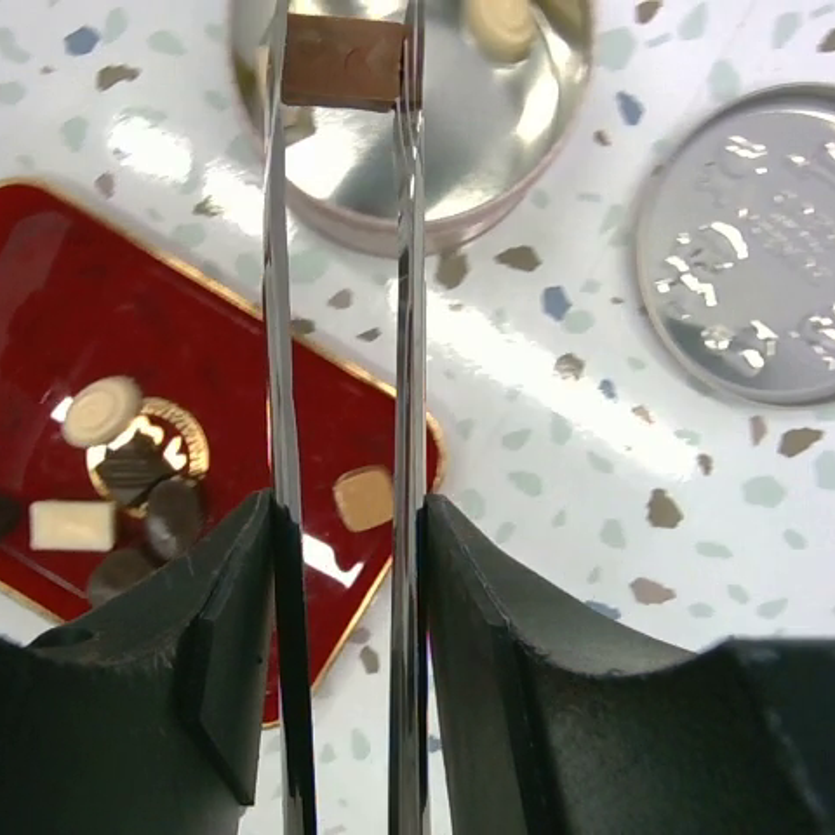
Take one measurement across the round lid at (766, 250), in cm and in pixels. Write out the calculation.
Actual size ≈ 13.9 cm
Endpoints: (766, 89), (766, 402)
Apparent size = 402 - 89 = 313 px
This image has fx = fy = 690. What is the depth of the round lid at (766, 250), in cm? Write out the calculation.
Depth = focal length * actual size / apparent size = 690 * 13.9 / 313 = 30.6 cm
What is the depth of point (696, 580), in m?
0.316
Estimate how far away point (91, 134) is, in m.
0.311
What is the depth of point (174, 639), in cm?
7.1
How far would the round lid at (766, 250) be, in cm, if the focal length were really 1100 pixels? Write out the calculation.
Depth = focal length * actual size / apparent size = 1100 * 13.9 / 313 = 48.8 cm
